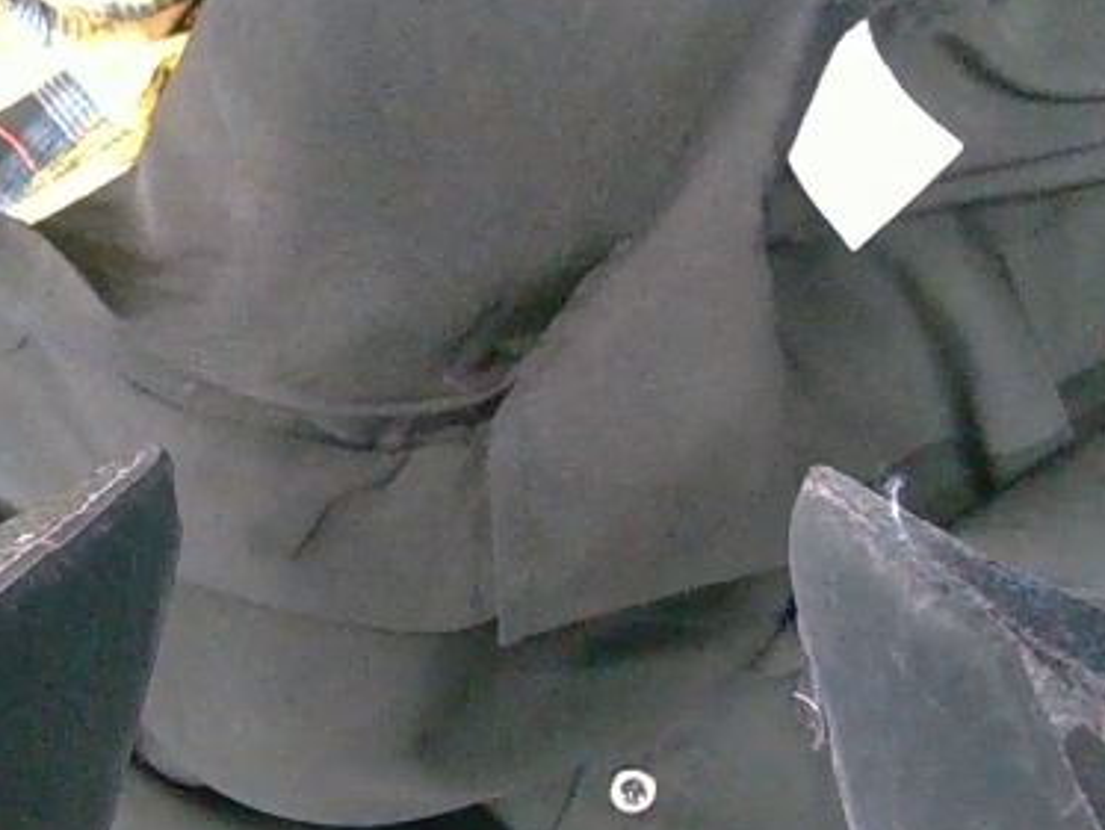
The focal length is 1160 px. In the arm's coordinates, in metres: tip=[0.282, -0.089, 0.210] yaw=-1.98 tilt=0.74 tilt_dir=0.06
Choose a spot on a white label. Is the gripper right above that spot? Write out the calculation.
White label: pixel (864, 155)
Going straight down, the gripper lands at: (539, 432)
Error right in the picture ≈ 0.035 m
Error up in the picture ≈ 0.036 m
Picture right, in the arm's axes = (cos(yaw), sin(yaw)) = (cos(-1.98), sin(-1.98)) = (-0.398, -0.917)
Picture up, in the arm's axes = (-sin(yaw), cos(yaw)) = (0.917, -0.398)
Move = error right × picture right + error up × picture up = 0.035 × (-0.398, -0.917) + 0.036 × (0.917, -0.398) = (0.019, -0.046) m
Target = tip + move = (0.282, -0.089) + (0.019, -0.046) = (0.301, -0.135) m
Distance to move = √(0.019² + (-0.046)²) = 0.050 m
Lined up (within 0.02 m)? 0.050 ≥ 0.02, so no
